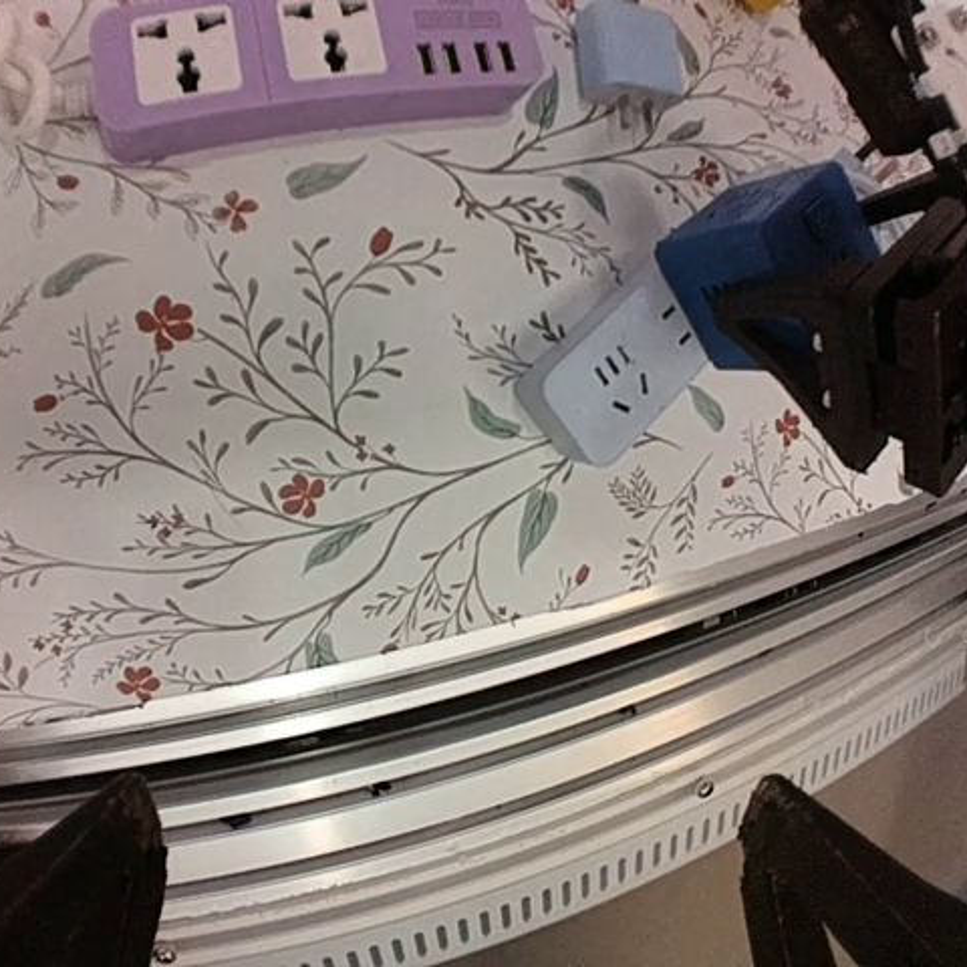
Relative to my gripper, is the purple power strip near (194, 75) on the left or the right?
=> left
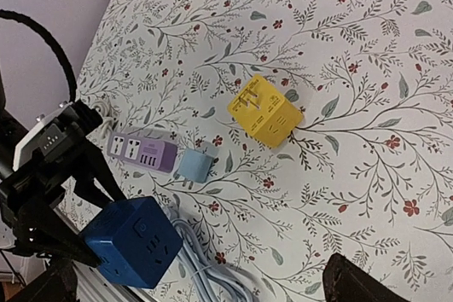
Relative to my gripper, is the yellow socket cube near (262, 111) on the left or the right?
=> right
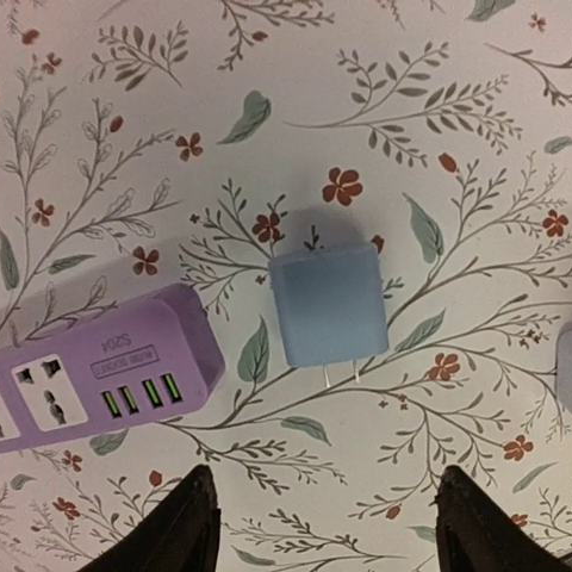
Relative to my gripper, is the purple power strip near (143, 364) on the left or the right?
=> left
